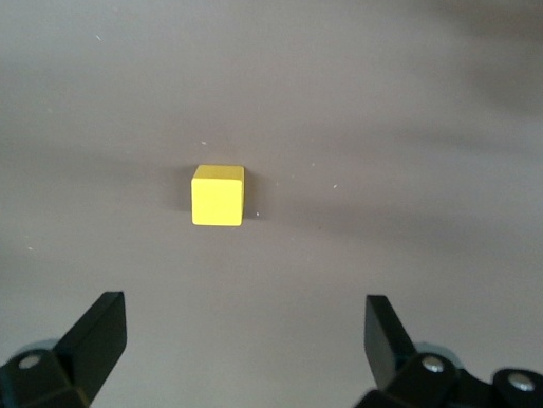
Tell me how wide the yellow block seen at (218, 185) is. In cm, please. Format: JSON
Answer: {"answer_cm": 5.0}
